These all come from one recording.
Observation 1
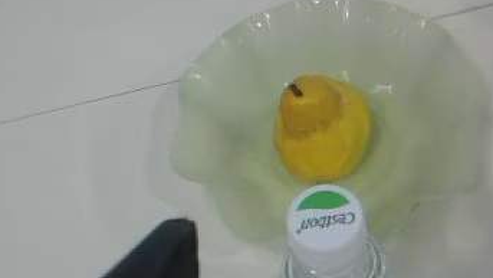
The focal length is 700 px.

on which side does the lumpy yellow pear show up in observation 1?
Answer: right
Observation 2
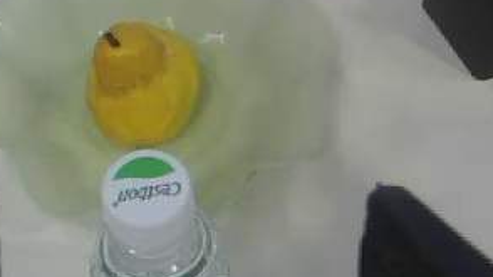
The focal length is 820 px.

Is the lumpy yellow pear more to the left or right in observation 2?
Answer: left
